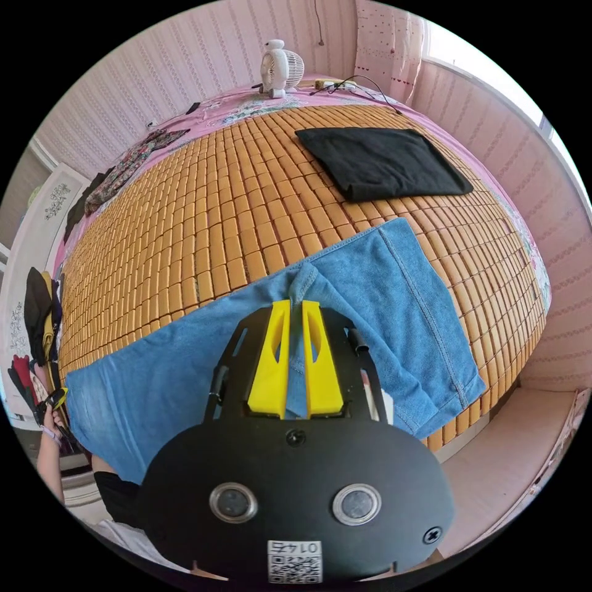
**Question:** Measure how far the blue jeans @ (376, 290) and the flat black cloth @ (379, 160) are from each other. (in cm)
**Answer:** Around 23.7 cm

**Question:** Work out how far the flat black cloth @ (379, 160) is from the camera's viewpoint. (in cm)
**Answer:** Around 21.4 cm

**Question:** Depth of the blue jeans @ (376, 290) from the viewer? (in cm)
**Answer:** Around 16.9 cm

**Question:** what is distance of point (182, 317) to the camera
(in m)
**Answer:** Around 0.183 m

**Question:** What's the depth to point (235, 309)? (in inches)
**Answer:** Around 6.8 in

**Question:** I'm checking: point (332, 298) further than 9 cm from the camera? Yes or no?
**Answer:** Yes

